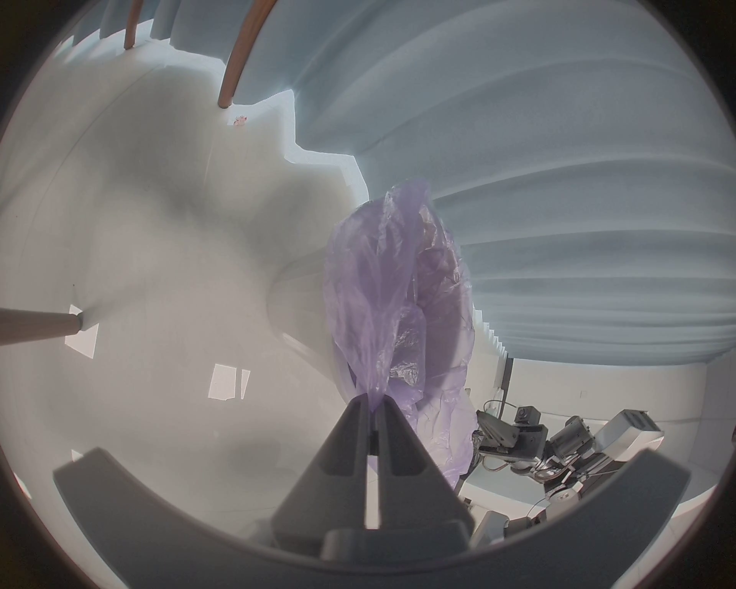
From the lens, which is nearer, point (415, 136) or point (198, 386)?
point (198, 386)

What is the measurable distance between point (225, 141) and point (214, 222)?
0.508ft

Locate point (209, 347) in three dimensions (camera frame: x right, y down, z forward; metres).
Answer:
(-0.240, 0.080, 0.248)

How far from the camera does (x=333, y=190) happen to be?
409 mm

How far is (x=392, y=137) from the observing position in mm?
332

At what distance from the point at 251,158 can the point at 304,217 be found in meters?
0.151

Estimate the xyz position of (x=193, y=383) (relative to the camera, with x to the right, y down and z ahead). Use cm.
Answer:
(-26.2, 13.3, 22.3)

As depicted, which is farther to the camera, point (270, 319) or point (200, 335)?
point (270, 319)

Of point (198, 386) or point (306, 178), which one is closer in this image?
point (198, 386)

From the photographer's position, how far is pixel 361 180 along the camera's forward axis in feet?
1.496

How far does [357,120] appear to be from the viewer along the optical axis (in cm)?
27.3

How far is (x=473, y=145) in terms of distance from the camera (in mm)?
244

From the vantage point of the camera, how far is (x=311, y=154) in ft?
1.192

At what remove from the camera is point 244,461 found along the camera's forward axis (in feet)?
0.839

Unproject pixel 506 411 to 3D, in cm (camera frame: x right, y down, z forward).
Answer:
(158.4, 132.2, 178.0)

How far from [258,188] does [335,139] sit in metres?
0.174

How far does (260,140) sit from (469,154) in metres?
0.373

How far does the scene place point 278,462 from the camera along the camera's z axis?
0.302 m

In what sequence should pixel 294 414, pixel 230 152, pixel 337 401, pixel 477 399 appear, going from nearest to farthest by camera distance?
1. pixel 230 152
2. pixel 294 414
3. pixel 337 401
4. pixel 477 399

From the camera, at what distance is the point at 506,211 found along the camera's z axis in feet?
1.115

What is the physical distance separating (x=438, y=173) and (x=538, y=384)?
98.84 inches

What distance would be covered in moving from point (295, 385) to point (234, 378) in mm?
117

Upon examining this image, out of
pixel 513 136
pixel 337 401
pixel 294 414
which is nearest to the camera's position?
pixel 513 136
